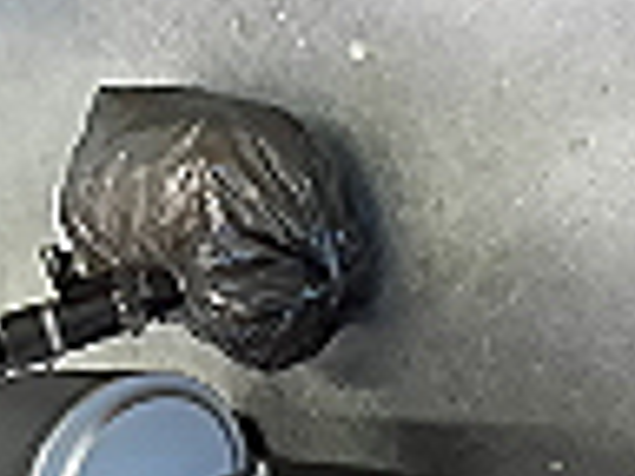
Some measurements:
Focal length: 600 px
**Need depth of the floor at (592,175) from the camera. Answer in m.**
0.438 meters

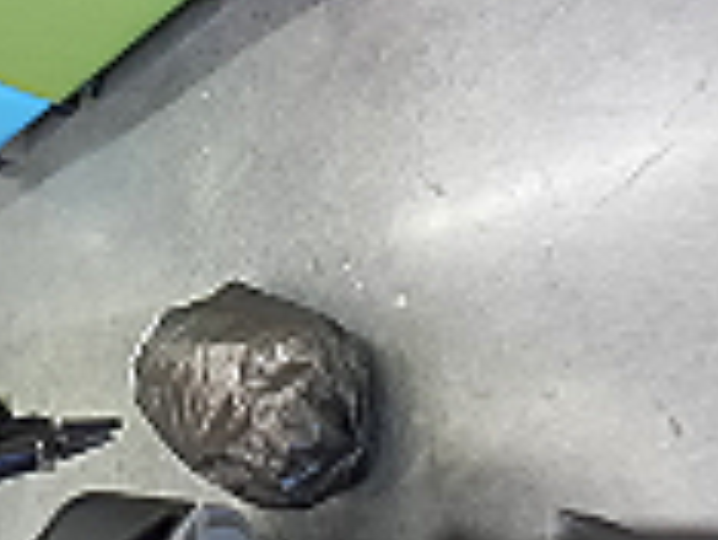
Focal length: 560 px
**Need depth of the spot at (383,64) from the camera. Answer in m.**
0.922 meters

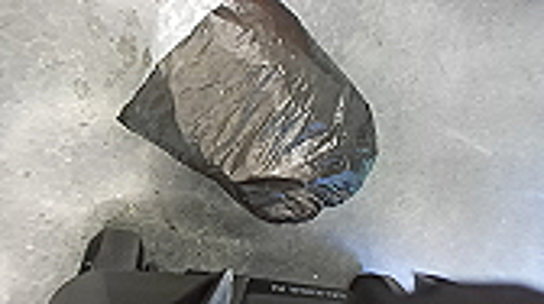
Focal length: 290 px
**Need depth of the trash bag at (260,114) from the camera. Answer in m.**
0.346 meters

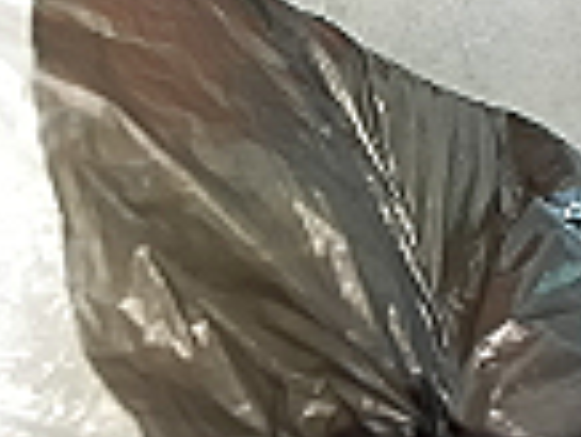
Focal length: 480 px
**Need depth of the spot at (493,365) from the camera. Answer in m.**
0.124 meters

